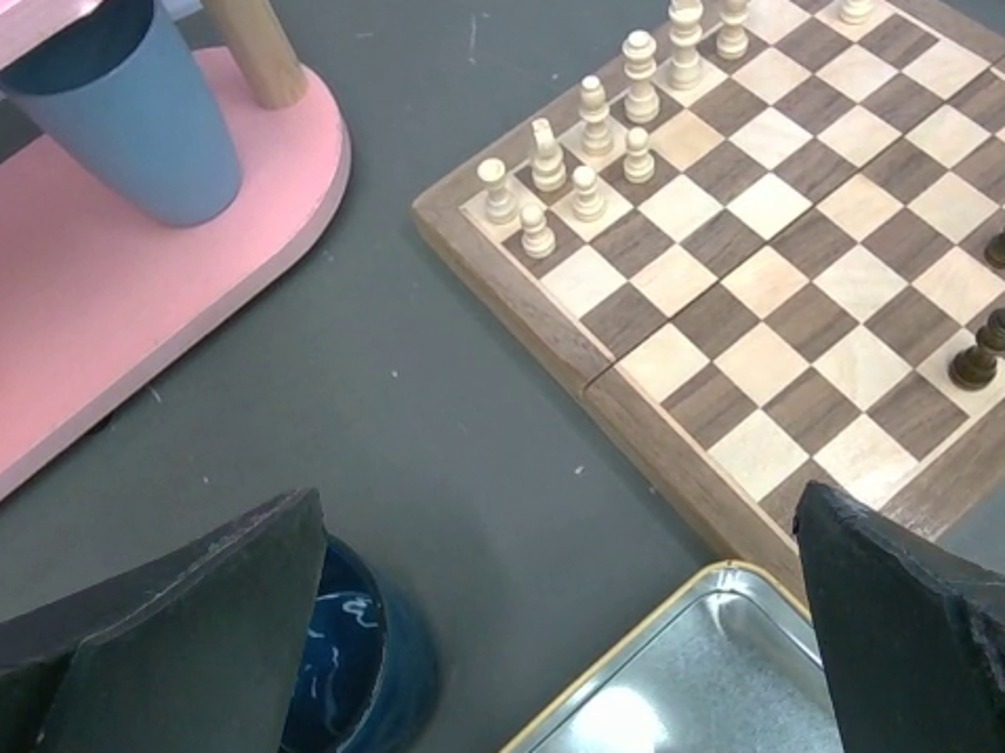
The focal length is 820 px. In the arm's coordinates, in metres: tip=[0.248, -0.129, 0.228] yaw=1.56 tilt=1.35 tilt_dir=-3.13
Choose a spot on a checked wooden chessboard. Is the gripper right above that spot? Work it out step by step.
Checked wooden chessboard: at (762, 312)
Where the gripper would land: (619, 672)
Offset right in the image ≈ 0.068 m
Offset up in the image ≈ 0.156 m
Image right, in the arm's axes = (cos(yaw), sin(yaw)) = (cos(1.56), sin(1.56)) = (0.011, 1.000)
Image up, in the arm's axes = (-sin(yaw), cos(yaw)) = (-1.000, 0.011)
Move = offset right · image right + offset up · image up = 0.068 · (0.011, 1.000) + 0.156 · (-1.000, 0.011) = (-0.155, 0.070) m
New position = tip + move = (0.248, -0.129) + (-0.155, 0.070) = (0.093, -0.059) m
Distance to move = √((-0.155)² + 0.070²) = 0.170 m
Lined up (within 0.02 m)? 0.170 ≥ 0.02, so no
